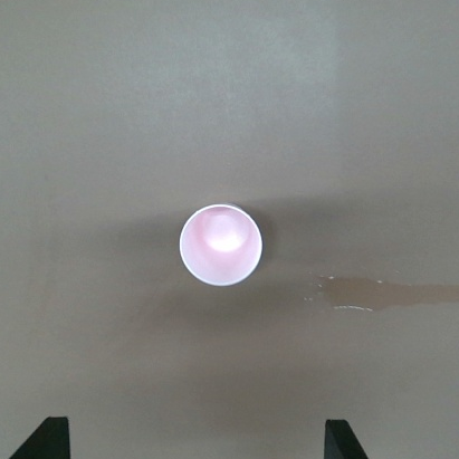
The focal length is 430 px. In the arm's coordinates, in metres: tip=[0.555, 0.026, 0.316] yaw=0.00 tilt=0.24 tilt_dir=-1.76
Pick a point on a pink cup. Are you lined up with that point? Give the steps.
Pink cup: at (220, 245)
Going straight down, the gripper lands at: (229, 230)
Error right in the image ≈ -0.010 m
Error up in the image ≈ -0.015 m
Image right, in the arm's axes = (cos(yaw), sin(yaw)) = (cos(0.00), sin(0.00)) = (1.000, 0.000)
Image up, in the arm's axes = (-sin(yaw), cos(yaw)) = (0.000, 1.000)
Move = error right * image right + error up * image up = -0.010 * (1.000, 0.000) + (-0.015) * (0.000, 1.000) = (-0.010, -0.015) m
New position = tip + move = (0.555, 0.026) + (-0.010, -0.015) = (0.545, 0.011) m
Length of the move = sqrt((-0.010)^2 + (-0.015)^2) = 0.018 m
Lined up (within 0.02 m)? 0.018 < 0.02, so yes
